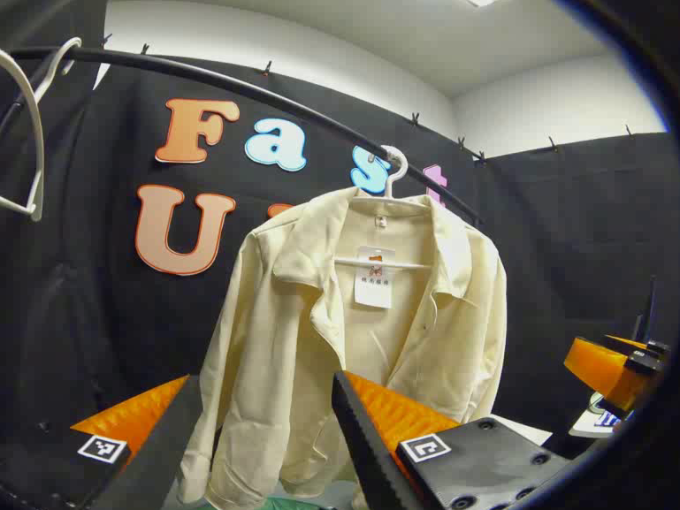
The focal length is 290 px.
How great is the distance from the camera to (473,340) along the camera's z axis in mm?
315

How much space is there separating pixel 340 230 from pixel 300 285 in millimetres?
92

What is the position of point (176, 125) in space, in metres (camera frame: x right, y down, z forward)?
(-0.536, -0.521, 0.761)

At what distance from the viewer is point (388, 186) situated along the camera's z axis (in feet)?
1.258

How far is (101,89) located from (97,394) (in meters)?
1.329

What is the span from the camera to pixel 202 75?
0.202 meters

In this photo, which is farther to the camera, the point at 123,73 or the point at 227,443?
the point at 123,73

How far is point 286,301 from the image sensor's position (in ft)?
1.062

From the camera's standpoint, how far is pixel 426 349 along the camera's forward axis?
330 millimetres

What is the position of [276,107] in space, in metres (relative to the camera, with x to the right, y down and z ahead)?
(-0.061, -0.186, 0.269)

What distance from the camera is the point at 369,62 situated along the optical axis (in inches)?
68.99

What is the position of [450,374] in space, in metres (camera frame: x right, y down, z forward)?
(0.146, 0.163, 0.305)

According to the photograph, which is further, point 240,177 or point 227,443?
point 240,177

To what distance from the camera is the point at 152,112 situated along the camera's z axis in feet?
2.351

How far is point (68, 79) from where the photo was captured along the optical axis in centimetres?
38.4

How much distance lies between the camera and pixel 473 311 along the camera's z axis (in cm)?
32.9

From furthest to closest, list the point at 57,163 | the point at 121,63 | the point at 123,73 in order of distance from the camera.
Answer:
the point at 123,73, the point at 57,163, the point at 121,63

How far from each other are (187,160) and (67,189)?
0.432 m

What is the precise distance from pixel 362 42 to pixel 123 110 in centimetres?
198.7

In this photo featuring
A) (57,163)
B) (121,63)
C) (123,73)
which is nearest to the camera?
(121,63)

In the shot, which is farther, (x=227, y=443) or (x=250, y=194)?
(x=250, y=194)

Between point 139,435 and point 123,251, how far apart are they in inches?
34.98

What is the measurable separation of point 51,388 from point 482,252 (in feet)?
3.650
